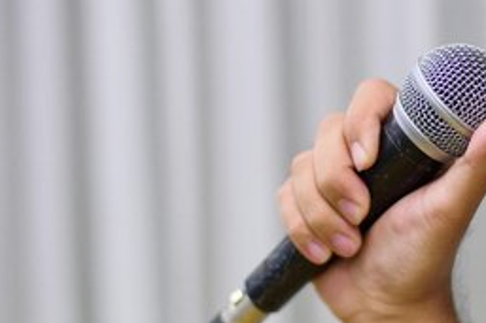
<question>narrower than 6.4cm, the microphone shaft?</question>
<answer>yes</answer>
<question>Please, the length of the microphone shaft?</question>
<answer>A ruler laid along the microphone shaft would read about 10.5cm.</answer>
<question>Give me the range from the camera to the microphone @ <394, 176>.</question>
<answer>In camera coordinates, the microphone @ <394, 176> has a depth of 33.0cm.</answer>
